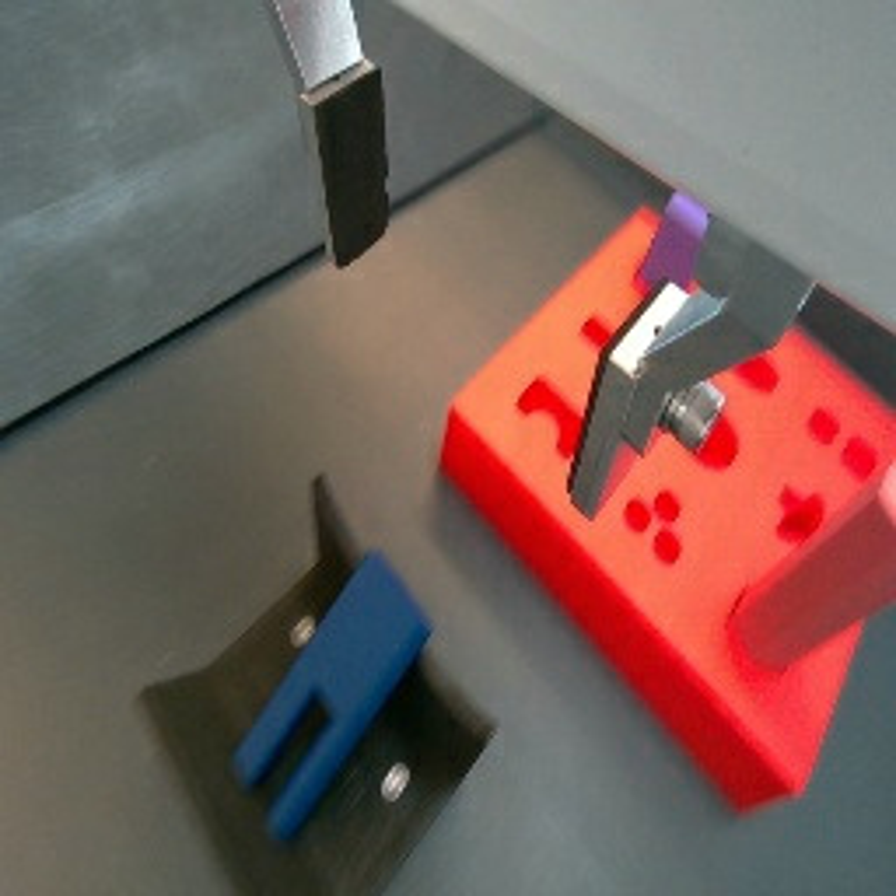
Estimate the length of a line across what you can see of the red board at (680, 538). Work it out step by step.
Physical span ≈ 24.4 cm
Edges: (587, 632), (844, 375)
Span in pixels = √((844 − 587)² + (632 − 375)²) = 363 px
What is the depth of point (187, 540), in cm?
31.7
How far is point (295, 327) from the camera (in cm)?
39.7
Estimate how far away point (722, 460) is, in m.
0.353
